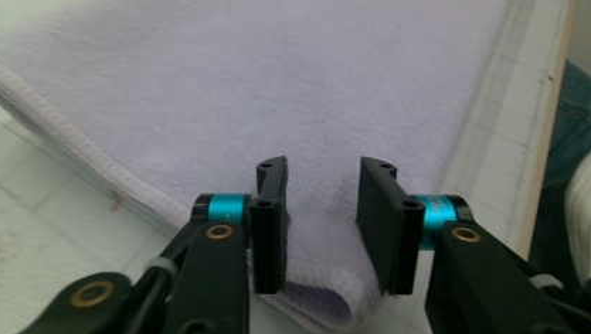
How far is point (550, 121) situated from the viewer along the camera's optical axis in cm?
15.6

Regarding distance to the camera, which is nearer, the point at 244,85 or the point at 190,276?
the point at 190,276

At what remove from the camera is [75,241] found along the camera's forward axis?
4.45 inches

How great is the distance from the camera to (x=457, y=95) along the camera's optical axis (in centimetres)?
15.6

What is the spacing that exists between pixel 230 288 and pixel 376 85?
0.428 ft

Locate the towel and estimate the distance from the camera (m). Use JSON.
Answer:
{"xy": [326, 296], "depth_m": 0.086}

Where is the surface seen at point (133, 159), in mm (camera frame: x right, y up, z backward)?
(-58, 3, -109)

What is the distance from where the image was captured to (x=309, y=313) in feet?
0.27

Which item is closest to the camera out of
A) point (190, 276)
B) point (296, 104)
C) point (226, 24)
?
point (190, 276)

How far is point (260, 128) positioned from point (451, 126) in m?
0.09

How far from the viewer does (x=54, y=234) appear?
0.11m

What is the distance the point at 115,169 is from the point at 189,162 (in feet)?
0.08

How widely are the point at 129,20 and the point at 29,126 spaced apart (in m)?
0.07

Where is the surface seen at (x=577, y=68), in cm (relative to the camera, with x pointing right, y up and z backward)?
(25.9, 9.0, -28.3)

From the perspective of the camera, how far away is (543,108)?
15.8 cm

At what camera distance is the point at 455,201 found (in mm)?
81

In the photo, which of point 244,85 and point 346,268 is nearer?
point 346,268

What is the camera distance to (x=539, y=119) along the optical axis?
153mm
